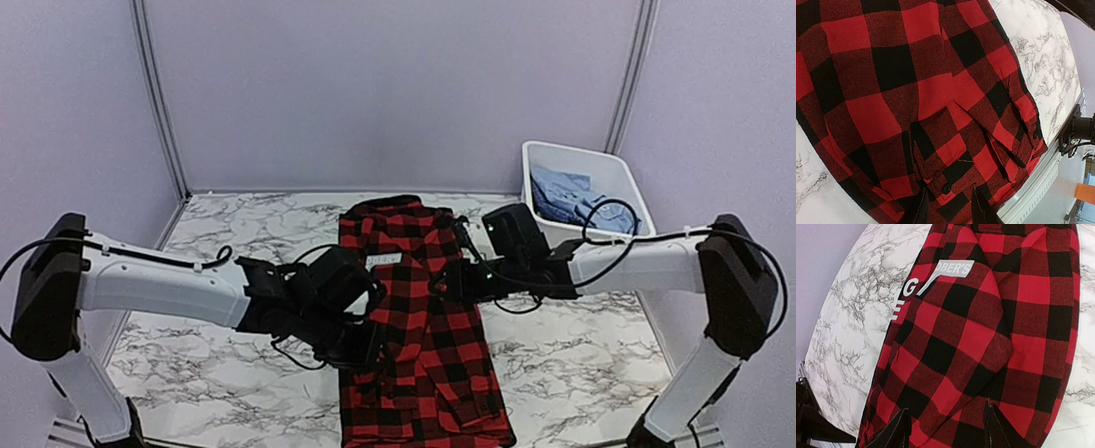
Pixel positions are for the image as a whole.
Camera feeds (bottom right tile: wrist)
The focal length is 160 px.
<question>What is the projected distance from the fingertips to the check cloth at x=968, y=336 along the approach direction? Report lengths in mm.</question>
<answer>94 mm</answer>
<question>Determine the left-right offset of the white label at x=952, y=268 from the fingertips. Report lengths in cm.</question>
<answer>Right: 1.6 cm</answer>
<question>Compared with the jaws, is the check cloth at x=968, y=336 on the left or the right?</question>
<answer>Right</answer>
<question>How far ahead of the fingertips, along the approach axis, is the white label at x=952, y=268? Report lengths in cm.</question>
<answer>17.2 cm</answer>
